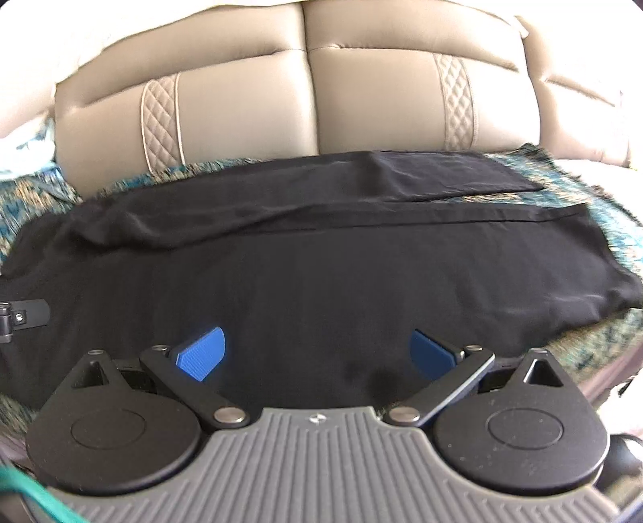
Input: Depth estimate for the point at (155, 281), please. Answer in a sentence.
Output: The depth of the point at (155, 281) is 26.0 cm.
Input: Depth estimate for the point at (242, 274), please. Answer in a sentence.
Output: The depth of the point at (242, 274) is 26.2 cm.
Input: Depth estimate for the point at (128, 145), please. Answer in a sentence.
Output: The depth of the point at (128, 145) is 52.8 cm.
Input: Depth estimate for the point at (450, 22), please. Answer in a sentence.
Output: The depth of the point at (450, 22) is 52.4 cm.
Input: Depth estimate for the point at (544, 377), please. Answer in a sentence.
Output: The depth of the point at (544, 377) is 6.7 cm.
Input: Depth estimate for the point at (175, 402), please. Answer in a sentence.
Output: The depth of the point at (175, 402) is 5.9 cm.
